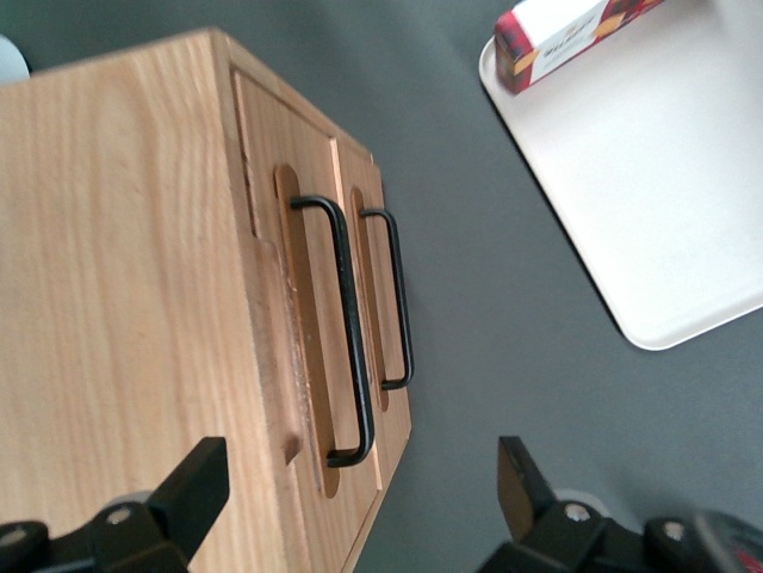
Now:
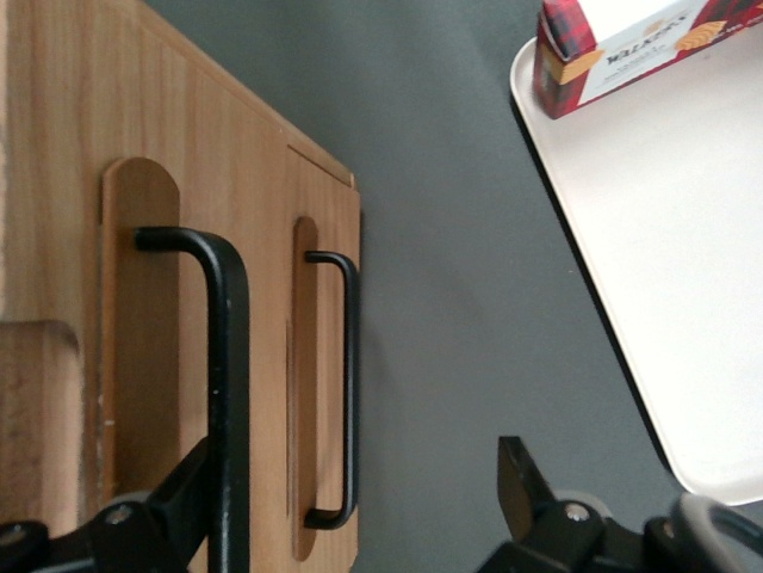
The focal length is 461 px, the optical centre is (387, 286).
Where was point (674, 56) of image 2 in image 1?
[592, 42]
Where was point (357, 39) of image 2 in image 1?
[360, 51]
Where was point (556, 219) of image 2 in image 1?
[524, 168]
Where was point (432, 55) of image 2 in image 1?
[419, 57]
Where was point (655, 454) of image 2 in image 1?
[611, 324]
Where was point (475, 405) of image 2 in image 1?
[482, 311]
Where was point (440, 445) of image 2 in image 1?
[461, 344]
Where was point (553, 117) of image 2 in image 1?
[513, 94]
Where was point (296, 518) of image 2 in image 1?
[377, 383]
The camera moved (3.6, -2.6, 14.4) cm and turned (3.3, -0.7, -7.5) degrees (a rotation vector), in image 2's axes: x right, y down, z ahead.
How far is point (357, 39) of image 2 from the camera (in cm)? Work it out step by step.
Same point in image 1: (360, 51)
Lens distortion: small
Corrected for the turn = (360, 51) rotated by (-3.3, 0.7, 7.5) degrees = (395, 82)
Parallax in y = 82 − 39 = 43 px
Pixels from centre = 82 − 286 = -204 px
Depth = (focal length × move down − pixels from centre × move ahead) / parallax = (461 × (-2.6) − (-204) × 14.4) / 43 = (-1198.6 − (-2937.6)) / 43 = 1739 / 43 = 40.4 cm
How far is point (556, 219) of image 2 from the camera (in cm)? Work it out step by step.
Same point in image 1: (524, 168)
Lens distortion: small
Corrected for the turn = (524, 168) rotated by (-3.3, 0.7, 7.5) degrees = (541, 214)
Parallax in x = 541 − 556 = -15 px
Pixels from centre = 541 − 387 = 154 px
Depth = (focal length × move right − pixels from centre × move ahead) / parallax = (461 × 3.6 − 154 × 14.4) / (-15) = (1659.6 − 2217.6) / (-15) = -558 / (-15) = 37.2 cm
